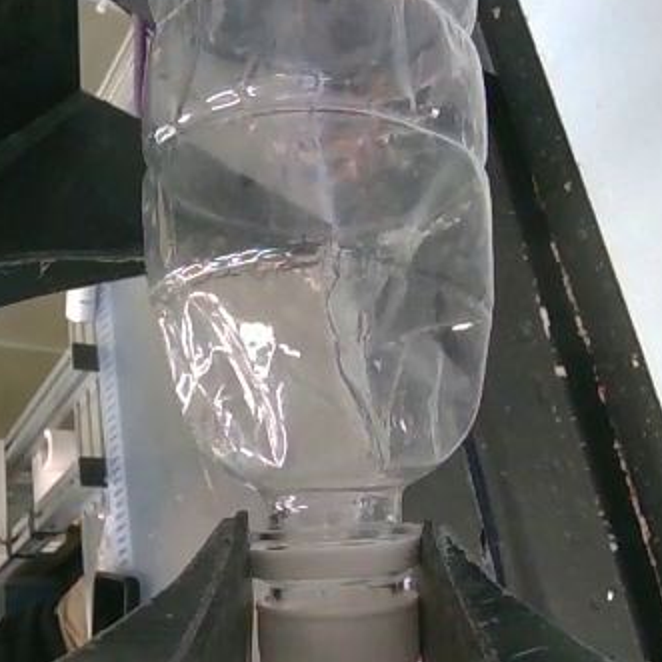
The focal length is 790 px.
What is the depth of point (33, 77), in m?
0.186
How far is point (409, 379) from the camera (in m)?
0.131
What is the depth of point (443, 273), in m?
0.132
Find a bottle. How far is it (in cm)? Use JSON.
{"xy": [321, 199], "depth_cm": 12.6}
